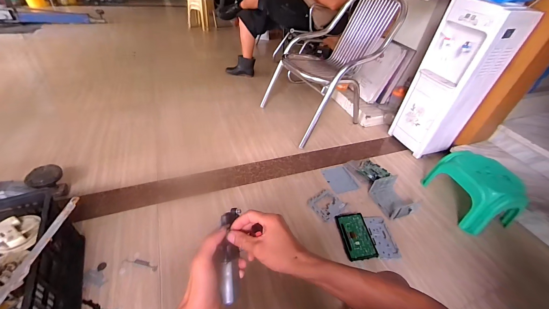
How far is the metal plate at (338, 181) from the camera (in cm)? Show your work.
Opposite edges: (321, 171), (359, 187)
Physical span ≈ 21.3 cm
Span in the image = sqrt((359 - 321)^2 + (187 - 171)^2) = 41 px
Focal length ≈ 250 px
Depth = focal length * physical span / span in the image = 250 * 21.3 / 41 = 129.9 cm
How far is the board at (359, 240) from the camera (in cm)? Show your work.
Opposite edges: (349, 213), (364, 259)
Physical span ≈ 20.6 cm
Span in the image = sqrt((364 - 349)^2 + (259 - 213)^2) = 48 px
Depth = focal length * physical span / span in the image = 250 * 20.6 / 48 = 107.3 cm
